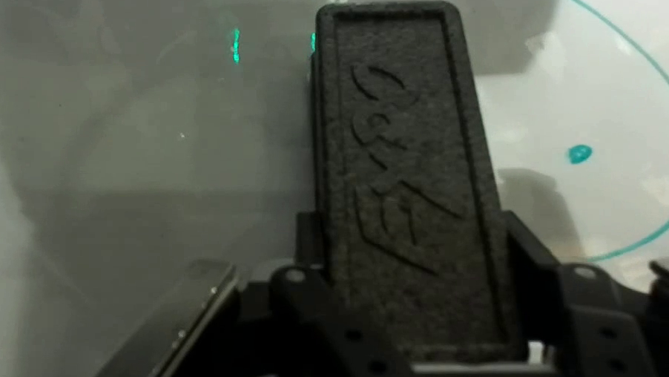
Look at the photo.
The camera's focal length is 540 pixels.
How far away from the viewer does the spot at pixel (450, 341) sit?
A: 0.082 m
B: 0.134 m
B
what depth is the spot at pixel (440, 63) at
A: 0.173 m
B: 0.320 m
A
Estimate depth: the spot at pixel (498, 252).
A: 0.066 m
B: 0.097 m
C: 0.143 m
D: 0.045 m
C
